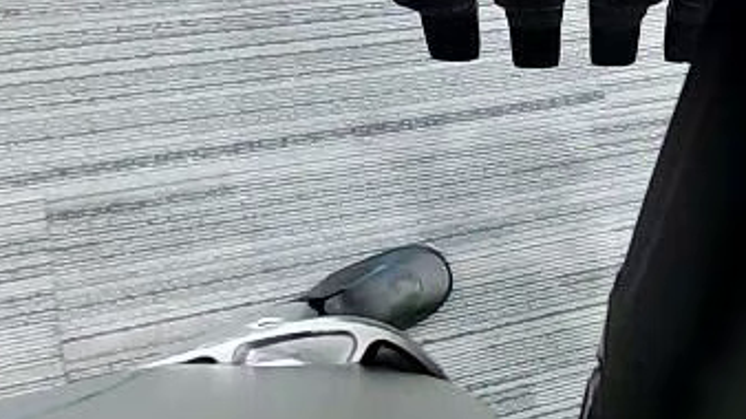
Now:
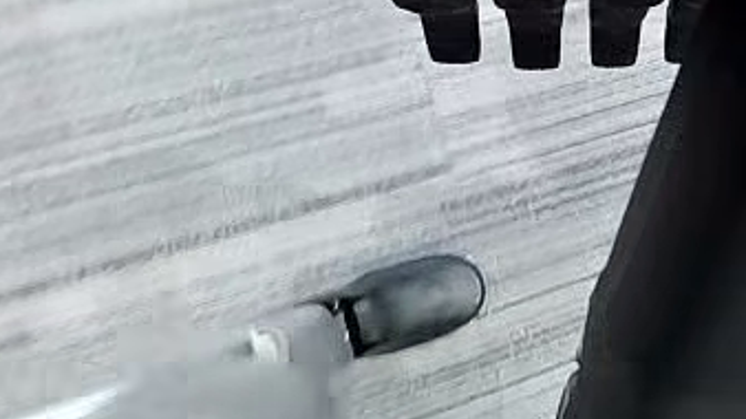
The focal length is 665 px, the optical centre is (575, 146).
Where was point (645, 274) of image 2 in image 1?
on the gripper
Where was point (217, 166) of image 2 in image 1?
[400, 66]
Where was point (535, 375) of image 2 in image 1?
hidden
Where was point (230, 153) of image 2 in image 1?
[412, 56]
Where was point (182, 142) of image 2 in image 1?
[372, 41]
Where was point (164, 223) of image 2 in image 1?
[350, 110]
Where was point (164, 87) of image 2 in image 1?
out of view
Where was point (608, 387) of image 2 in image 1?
on the gripper
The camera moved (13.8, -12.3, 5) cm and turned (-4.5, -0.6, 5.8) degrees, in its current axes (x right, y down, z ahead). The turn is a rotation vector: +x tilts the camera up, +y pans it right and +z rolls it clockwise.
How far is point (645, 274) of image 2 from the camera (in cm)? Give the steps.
In image 1: it moves with the camera, so can't triangulate
Depth ≈ 6.1 cm
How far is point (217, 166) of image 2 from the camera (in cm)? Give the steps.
In image 1: (400, 66)
Lens distortion: small
Corrected for the turn = (400, 66) rotated by (4.5, 0.6, -5.8) degrees = (396, 31)
Parallax in x = 396 - 217 = 179 px
Pixels from centre = 396 - 575 = -179 px
Depth = (focal length × move right - pixels from centre × move ahead) / parallax = (665 × 13.8 - (-179) × 5) / 179 = (9177 - (-895)) / 179 = 10072 / 179 = 56.3 cm
